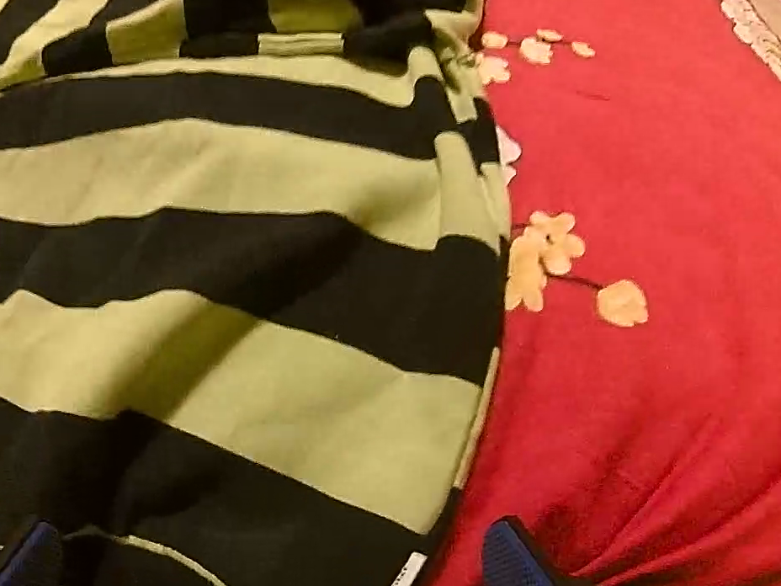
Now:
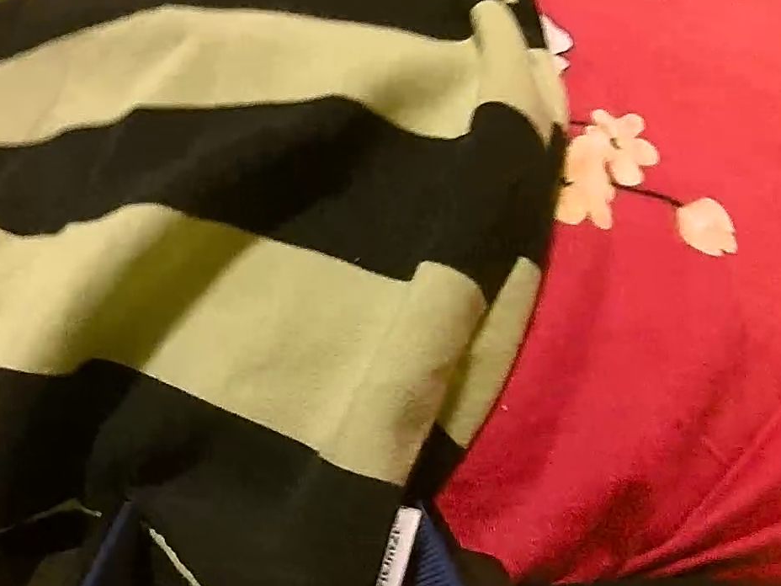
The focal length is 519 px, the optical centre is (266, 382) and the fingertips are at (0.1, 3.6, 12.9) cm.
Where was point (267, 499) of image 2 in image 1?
[274, 531]
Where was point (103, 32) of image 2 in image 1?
[131, 133]
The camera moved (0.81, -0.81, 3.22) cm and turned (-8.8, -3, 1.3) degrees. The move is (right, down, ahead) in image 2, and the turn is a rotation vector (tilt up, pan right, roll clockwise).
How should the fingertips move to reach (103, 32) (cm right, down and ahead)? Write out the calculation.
In image 1: (131, 133)
Lens distortion: too large to triangulate
Depth ≈ 14.0 cm
Right of the camera ≈ -5.5 cm
Down from the camera ≈ -11.9 cm
From the fingertips = (right, down, depth) − fingertips = (-5.5, -11.9, 14.0) − (0.1, 3.6, 12.9) = (-5.6, -15.5, 1.1) cm
Between the fingers? no
